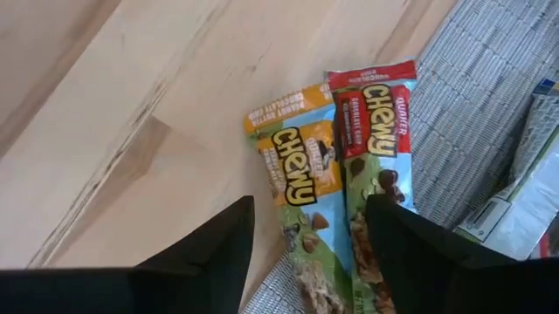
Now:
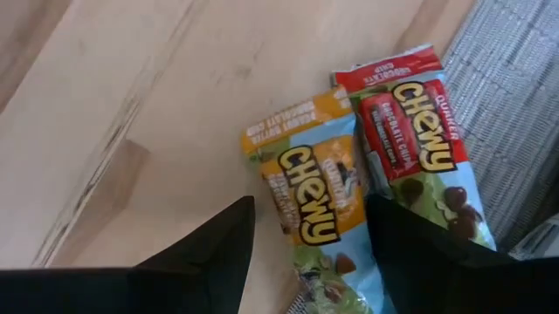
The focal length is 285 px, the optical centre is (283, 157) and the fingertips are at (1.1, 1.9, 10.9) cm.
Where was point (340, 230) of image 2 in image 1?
[317, 194]
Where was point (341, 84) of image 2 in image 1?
[328, 80]
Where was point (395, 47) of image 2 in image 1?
[375, 55]
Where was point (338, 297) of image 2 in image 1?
[313, 248]
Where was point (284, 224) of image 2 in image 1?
[274, 189]
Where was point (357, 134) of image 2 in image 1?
[336, 121]
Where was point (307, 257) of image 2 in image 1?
[290, 215]
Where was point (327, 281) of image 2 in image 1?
[305, 234]
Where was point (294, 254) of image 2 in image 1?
[280, 213]
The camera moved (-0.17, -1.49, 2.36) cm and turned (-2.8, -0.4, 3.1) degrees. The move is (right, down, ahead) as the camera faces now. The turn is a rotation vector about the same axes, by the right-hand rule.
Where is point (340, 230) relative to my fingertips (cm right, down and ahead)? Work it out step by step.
Match in image 1: (317, 194)
Lens distortion: small
Corrected for the turn = (317, 194) rotated by (2.8, 0.4, -3.1) degrees = (320, 178)
Shift in y = 178 − 230 = -52 px
Pixels from centre = 178 − 157 = 21 px
Depth = (focal length × move down − pixels from centre × move ahead) ÷ shift = (285 × (-1.49) − 21 × 2.36) ÷ (-52) = (-424.65 − 49.56) ÷ (-52) = -474.21 ÷ (-52) = 9.1 cm
Right of the camera = (x − centre x) × depth ÷ focal length = (340 − 283) × 9.1 ÷ 285 = 1.8 cm
Down from the camera = (y − centre y) × depth ÷ focal length = (230 − 157) × 9.1 ÷ 285 = 2.3 cm
From the fingertips = (right, down, depth) − fingertips = (1.8, 2.3, 9.1) − (1.1, 1.9, 10.9) = (0.7, 0.4, -1.8) cm
Between the fingers? yes
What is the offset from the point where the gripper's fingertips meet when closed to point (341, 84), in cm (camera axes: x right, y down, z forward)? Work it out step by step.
Match in image 1: (328, 80)
Lens distortion: small
Corrected for the turn = (328, 80) rotated by (2.8, 0.4, -3.1) degrees = (326, 62)
Shift in y = 62 − 84 = -22 px
Pixels from centre = 62 − 157 = -95 px
Depth = (focal length × move down − pixels from centre × move ahead) ÷ shift = (285 × (-1.49) − (-95) × 2.36) ÷ (-22) = (-424.65 − (-224.2)) ÷ (-22) = -200.45 ÷ (-22) = 9.1 cm
Right of the camera = (x − centre x) × depth ÷ focal length = (341 − 283) × 9.1 ÷ 285 = 1.9 cm
Down from the camera = (y − centre y) × depth ÷ focal length = (84 − 157) × 9.1 ÷ 285 = -2.3 cm
From the fingertips = (right, down, depth) − fingertips = (1.9, -2.3, 9.1) − (1.1, 1.9, 10.9) = (0.8, -4.2, -1.8) cm
Between the fingers? no
